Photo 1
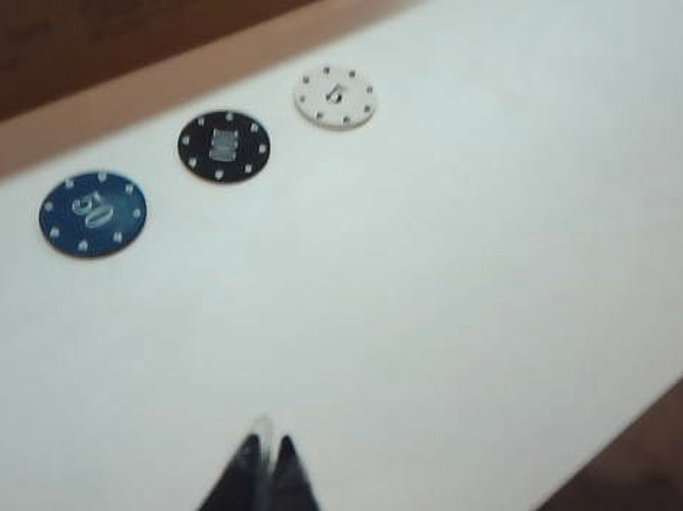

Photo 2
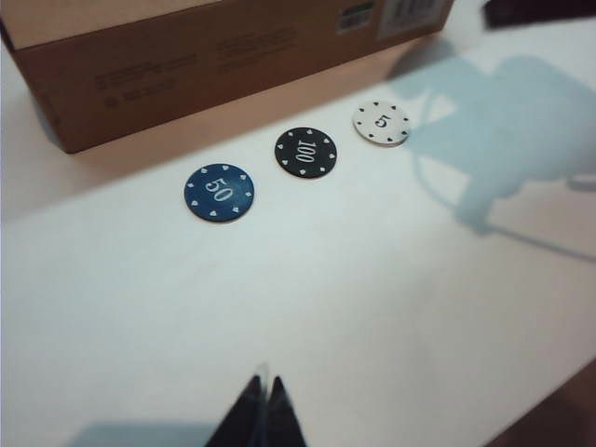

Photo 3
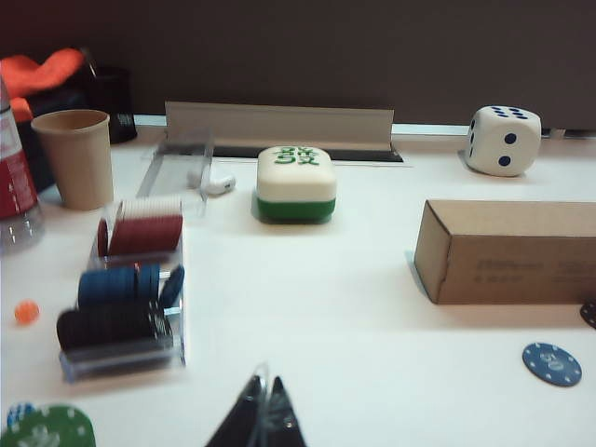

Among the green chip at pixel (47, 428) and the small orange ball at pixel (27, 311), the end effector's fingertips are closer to the green chip.
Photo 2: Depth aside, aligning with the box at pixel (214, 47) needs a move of 4.5 cm to the left and 5.0 cm up.
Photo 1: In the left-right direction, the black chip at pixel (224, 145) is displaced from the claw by 3.8 cm to the left.
